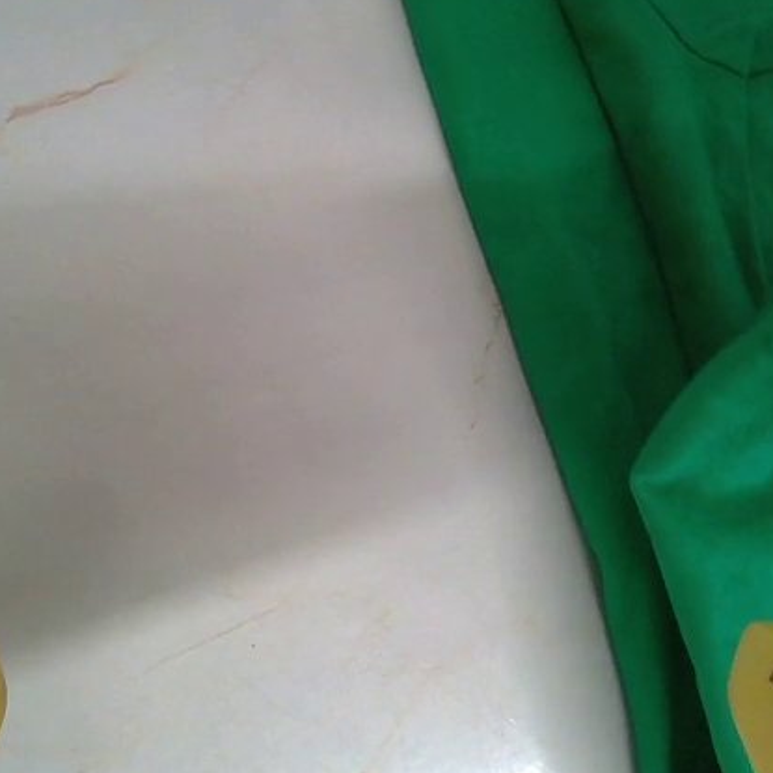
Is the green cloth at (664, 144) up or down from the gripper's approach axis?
up
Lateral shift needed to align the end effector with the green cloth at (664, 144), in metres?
right by 0.085
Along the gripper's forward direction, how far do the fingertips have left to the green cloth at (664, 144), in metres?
0.147
